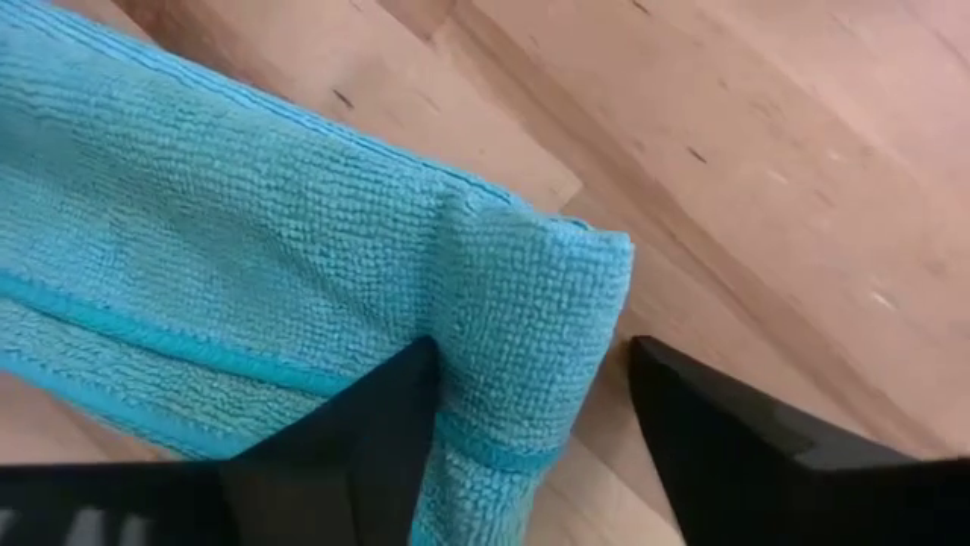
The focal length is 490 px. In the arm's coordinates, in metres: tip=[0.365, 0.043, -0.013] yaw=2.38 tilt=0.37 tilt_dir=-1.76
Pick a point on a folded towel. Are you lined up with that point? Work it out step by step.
Folded towel: pixel (228, 304)
Spot straight below the gripper: (539, 357)
Gap right in the image ~ -0.071 m
Gap up in the image ~ 0.011 m
Image right, in the arm's axes = (cos(yaw), sin(yaw)) = (cos(2.38), sin(2.38)) = (-0.724, 0.690)
Image up, in the arm's axes = (-sin(yaw), cos(yaw)) = (-0.690, -0.724)
Move = gap right * image right + gap up * image up = -0.071 * (-0.724, 0.690) + 0.011 * (-0.690, -0.724) = (0.044, -0.057) m
Goal = tip + move = (0.365, 0.043) + (0.044, -0.057) = (0.409, -0.014) m
Length of the move = sqrt(0.044**2 + (-0.057)**2) = 0.072 m
Lined up (within 0.02 m)? 0.072 >= 0.02, so no
